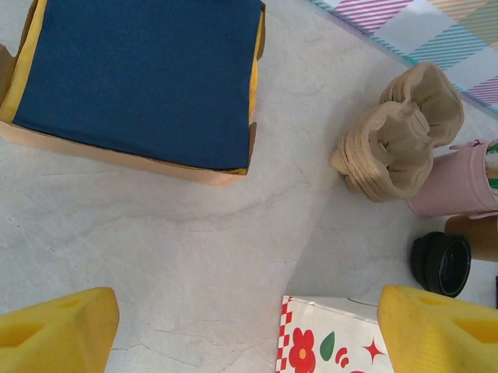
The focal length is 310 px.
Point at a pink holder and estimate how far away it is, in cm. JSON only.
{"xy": [455, 188], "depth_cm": 40.5}
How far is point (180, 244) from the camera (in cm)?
30.9
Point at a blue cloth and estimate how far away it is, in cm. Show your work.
Position in the image: (145, 78)
Endpoints: (32, 67), (248, 85)
Apparent size = √((248 − 32)² + (85 − 67)²) = 217 px
Physical size ≈ 19.9 cm
Distance from the camera = focal length × physical size / apparent size = 310 × 19.9 / 217 = 28.4 cm
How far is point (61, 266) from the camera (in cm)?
26.1
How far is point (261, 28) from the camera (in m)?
0.34
